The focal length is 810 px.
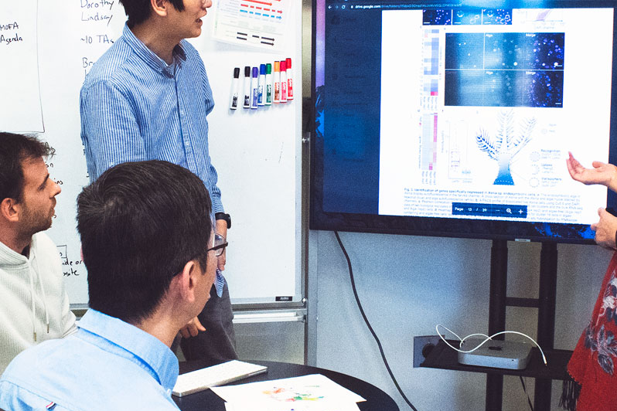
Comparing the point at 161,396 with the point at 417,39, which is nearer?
the point at 161,396

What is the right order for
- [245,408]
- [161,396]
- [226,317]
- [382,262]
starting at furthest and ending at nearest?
[382,262] > [226,317] > [245,408] > [161,396]

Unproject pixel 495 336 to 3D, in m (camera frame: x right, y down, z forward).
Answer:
(0.57, 0.40, 2.58)

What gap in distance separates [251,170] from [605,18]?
3.59 feet

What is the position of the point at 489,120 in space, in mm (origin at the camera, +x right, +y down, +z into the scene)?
(525, -249, 2443)

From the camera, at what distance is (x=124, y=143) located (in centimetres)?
188

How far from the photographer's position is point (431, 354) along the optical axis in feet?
8.23

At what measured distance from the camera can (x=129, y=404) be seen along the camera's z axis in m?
0.81

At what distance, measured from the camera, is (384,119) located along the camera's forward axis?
2.50m

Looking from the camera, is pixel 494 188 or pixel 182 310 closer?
pixel 182 310

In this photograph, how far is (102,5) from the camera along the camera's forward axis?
235 centimetres

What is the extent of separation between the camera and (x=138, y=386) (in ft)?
2.78

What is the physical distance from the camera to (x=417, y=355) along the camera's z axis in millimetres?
2963

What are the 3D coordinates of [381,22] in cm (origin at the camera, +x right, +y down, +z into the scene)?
(22, -55, 246)

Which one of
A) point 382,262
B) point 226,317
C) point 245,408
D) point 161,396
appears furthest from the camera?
point 382,262

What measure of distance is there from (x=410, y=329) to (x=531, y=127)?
0.93 m

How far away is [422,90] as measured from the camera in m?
2.47

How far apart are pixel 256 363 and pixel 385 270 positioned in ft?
4.02

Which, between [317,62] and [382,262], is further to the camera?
[382,262]

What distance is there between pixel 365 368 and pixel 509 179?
93cm

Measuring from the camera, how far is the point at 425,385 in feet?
10.0

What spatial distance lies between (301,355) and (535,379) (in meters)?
0.78

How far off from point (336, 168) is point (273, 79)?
34 centimetres
